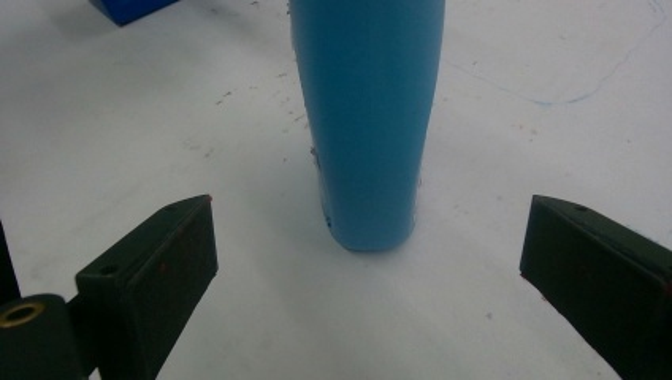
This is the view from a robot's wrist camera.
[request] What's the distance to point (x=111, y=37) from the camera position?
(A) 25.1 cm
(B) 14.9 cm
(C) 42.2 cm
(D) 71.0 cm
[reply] (C)
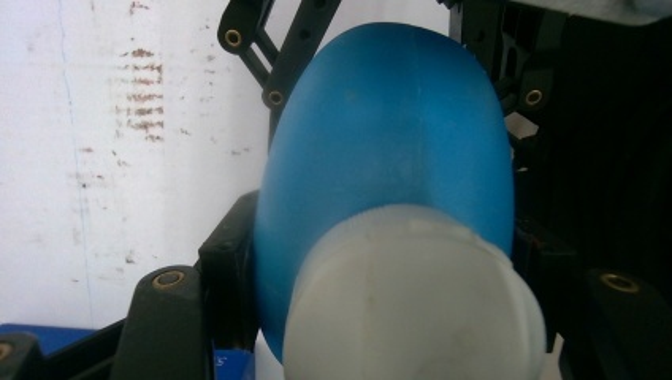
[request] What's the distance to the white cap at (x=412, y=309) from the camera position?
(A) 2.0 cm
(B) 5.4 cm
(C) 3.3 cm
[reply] (B)
